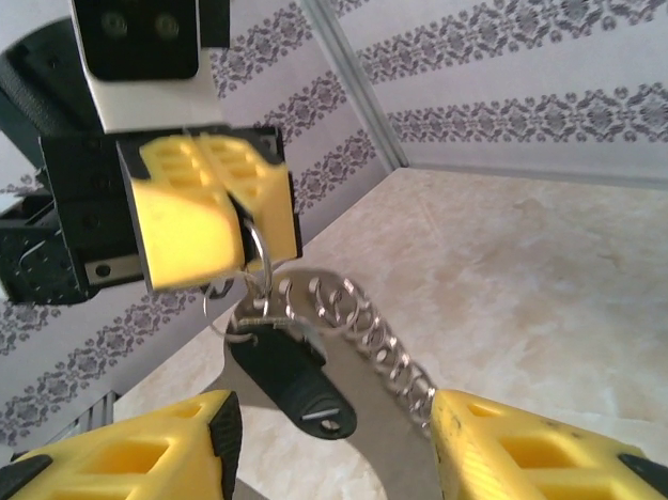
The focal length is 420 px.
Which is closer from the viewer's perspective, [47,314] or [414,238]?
[414,238]

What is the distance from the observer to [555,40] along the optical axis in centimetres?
48.6

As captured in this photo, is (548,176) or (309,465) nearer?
(309,465)

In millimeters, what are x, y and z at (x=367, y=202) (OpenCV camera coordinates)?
(65, -94, 835)

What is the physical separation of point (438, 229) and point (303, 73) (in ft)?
1.362

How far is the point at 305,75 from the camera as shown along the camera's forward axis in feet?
2.648

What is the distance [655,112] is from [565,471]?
0.533 metres

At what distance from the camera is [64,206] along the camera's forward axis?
0.161 meters

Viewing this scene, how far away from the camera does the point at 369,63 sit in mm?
796

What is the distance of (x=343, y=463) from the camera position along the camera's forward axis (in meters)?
0.397

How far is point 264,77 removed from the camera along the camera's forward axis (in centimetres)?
77.4

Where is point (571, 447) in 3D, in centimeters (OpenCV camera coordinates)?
(3.8, 3.1, 6.6)

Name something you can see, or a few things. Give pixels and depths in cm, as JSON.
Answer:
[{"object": "key", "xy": [298, 384], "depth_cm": 12.2}]

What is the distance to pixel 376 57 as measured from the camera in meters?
0.767

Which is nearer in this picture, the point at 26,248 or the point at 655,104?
the point at 26,248

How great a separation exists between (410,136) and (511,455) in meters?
0.827

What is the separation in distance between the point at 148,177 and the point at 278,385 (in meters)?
0.074

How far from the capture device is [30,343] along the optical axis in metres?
0.693
